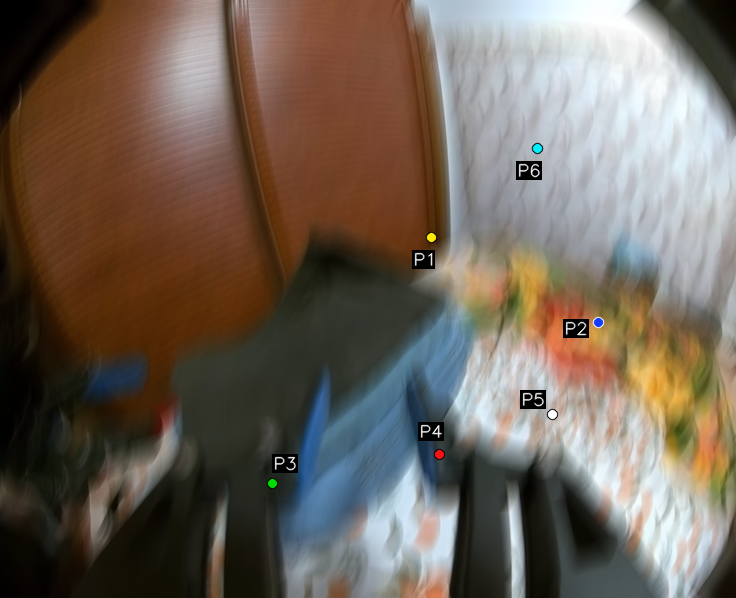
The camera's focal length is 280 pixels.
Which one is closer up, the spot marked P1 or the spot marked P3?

The spot marked P3

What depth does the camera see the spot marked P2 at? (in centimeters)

About 72.4 cm

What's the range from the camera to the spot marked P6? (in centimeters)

About 129.7 cm

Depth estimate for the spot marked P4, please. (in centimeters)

About 7.8 cm

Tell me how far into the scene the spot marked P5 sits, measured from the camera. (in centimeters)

About 46.7 cm

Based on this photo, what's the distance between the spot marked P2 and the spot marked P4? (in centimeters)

About 99.2 cm

